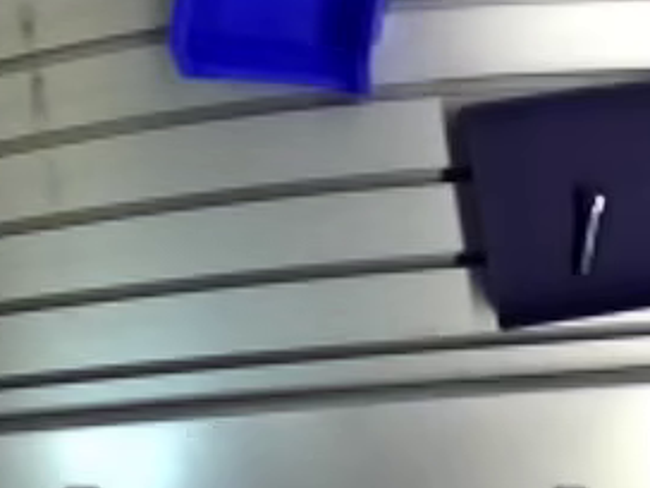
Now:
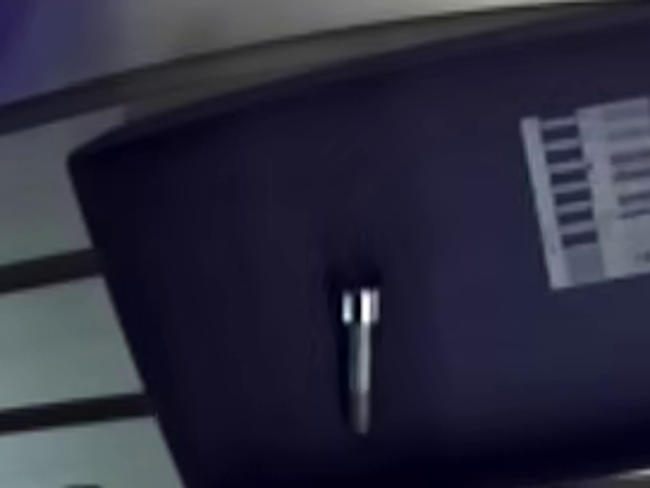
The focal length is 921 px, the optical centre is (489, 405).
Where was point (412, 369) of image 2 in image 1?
[611, 244]
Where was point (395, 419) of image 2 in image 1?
[600, 267]
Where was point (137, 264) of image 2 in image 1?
[481, 173]
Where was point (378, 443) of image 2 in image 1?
[591, 280]
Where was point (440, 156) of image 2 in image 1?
[636, 136]
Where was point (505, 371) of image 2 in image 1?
out of view
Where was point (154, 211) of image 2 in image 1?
[489, 148]
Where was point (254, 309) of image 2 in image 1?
[534, 205]
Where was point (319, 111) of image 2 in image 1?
[580, 108]
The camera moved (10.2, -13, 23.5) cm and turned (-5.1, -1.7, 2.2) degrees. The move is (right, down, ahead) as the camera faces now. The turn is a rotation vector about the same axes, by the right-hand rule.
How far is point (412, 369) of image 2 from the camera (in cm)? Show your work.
Same point in image 1: (611, 244)
Lens distortion: small
Without the rotation = (611, 244) rotated by (5.1, 1.7, -2.2) degrees = (634, 152)
Parallax in x = 634 − 412 = 222 px
Pixels from centre = 634 − 489 = 145 px
Depth = (focal length × move right − pixels from centre × move ahead) ÷ parallax = (921 × 10.2 − 145 × 23.5) ÷ 222 = (9394.2 − 3407.5) ÷ 222 = 5986.7 ÷ 222 = 27.0 cm
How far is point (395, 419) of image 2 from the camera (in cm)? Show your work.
Same point in image 1: (600, 267)
Lens distortion: small
Without the rotation = (600, 267) rotated by (5.1, 1.7, -2.2) degrees = (623, 176)
Parallax in y = 176 − 419 = -243 px
Pixels from centre = 176 − 405 = -229 px
Depth = (focal length × move down − pixels from centre × move ahead) ÷ parallax = (921 × (-13) − (-229) × 23.5) ÷ (-243) = (-11973 − (-5381.5)) ÷ (-243) = -6591.5 ÷ (-243) = 27.1 cm
